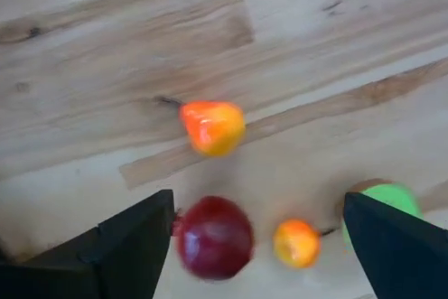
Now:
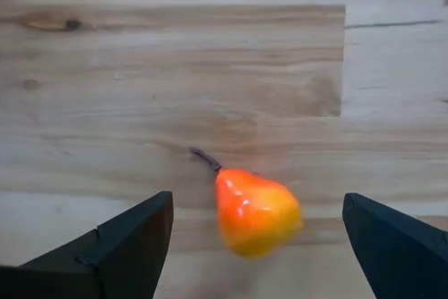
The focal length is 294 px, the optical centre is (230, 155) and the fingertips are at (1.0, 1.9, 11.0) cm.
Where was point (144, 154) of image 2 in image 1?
[126, 112]
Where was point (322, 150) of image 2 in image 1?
[250, 69]
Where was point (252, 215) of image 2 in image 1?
[212, 129]
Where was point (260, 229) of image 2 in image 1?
[221, 134]
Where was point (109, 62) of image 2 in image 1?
[73, 52]
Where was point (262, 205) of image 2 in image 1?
[217, 119]
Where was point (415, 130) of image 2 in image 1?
[309, 36]
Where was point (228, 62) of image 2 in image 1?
[163, 26]
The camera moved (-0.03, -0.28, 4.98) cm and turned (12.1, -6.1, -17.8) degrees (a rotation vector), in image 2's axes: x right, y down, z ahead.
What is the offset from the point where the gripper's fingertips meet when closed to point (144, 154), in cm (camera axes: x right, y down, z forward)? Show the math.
In image 1: (126, 112)
Lens distortion: small
With the camera's turn undone = (126, 112) rotated by (-12.1, 6.1, 17.8) degrees = (169, 150)
Parallax in x = 169 − 144 = 25 px
Pixels from centre = 169 − 230 = -61 px
Depth = (focal length × move right − pixels from centre × move ahead) ÷ parallax = (294 × (-0.03) − (-61) × 4.98) ÷ 25 = (-8.82 − (-303.78)) ÷ 25 = 294.96 ÷ 25 = 11.8 cm
Right of the camera = (x − centre x) × depth ÷ focal length = (144 − 230) × 11.8 ÷ 294 = -3.5 cm
Down from the camera = (y − centre y) × depth ÷ focal length = (154 − 155) × 11.8 ÷ 294 = 0.0 cm
From the fingertips = (right, down, depth) − fingertips = (-3.5, 0.0, 11.8) − (1.0, 1.9, 11.0) = (-4.5, -1.9, 0.8) cm
Between the fingers? maybe
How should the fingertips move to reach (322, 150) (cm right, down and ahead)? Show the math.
In image 1: (250, 69)
Lens distortion: small
With the camera's turn undone = (250, 69) rotated by (-12.1, 6.1, 17.8) degrees = (296, 146)
Parallax in x = 296 − 322 = -26 px
Pixels from centre = 296 − 230 = 66 px
Depth = (focal length × move right − pixels from centre × move ahead) ÷ parallax = (294 × (-0.03) − 66 × 4.98) ÷ (-26) = (-8.82 − 328.68) ÷ (-26) = -337.5 ÷ (-26) = 13.0 cm
Right of the camera = (x − centre x) × depth ÷ focal length = (322 − 230) × 13.0 ÷ 294 = 4.1 cm
Down from the camera = (y − centre y) × depth ÷ focal length = (150 − 155) × 13.0 ÷ 294 = -0.2 cm
From the fingertips = (right, down, depth) − fingertips = (4.1, -0.2, 13.0) − (1.0, 1.9, 11.0) = (3.1, -2.1, 2.0) cm
Between the fingers? no
